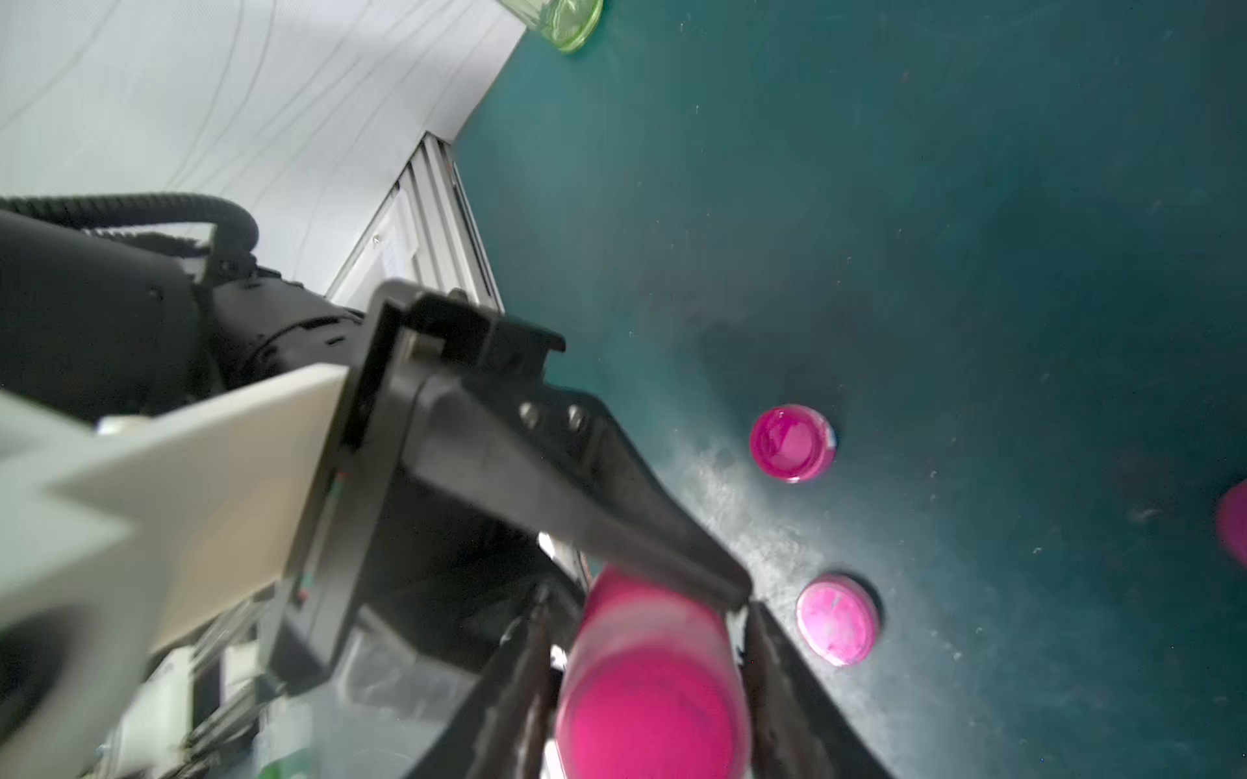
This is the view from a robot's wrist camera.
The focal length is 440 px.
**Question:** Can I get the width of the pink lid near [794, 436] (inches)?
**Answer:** 1.5 in.

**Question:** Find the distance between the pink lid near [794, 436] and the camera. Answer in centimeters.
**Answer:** 20.9 cm.

